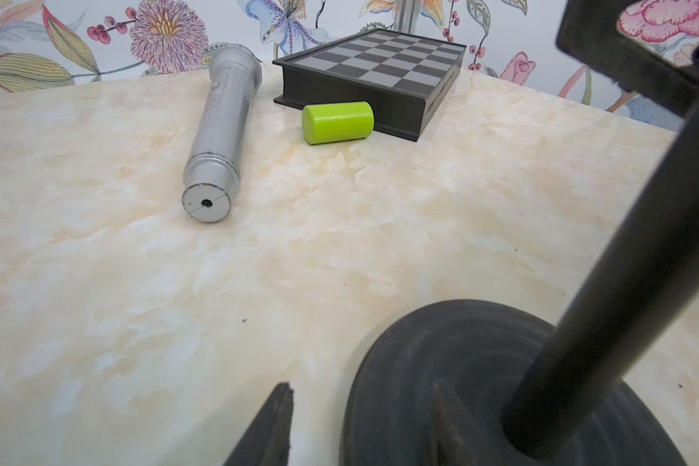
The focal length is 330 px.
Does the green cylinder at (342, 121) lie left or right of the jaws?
Left

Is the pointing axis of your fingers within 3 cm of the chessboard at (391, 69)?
No

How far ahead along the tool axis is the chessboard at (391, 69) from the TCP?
32.9 cm

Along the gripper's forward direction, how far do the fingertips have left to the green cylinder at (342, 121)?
21.9 cm

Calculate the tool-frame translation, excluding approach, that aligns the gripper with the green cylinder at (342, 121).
Left: 1.7 cm and up: 2.5 cm

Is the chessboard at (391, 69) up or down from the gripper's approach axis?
Up

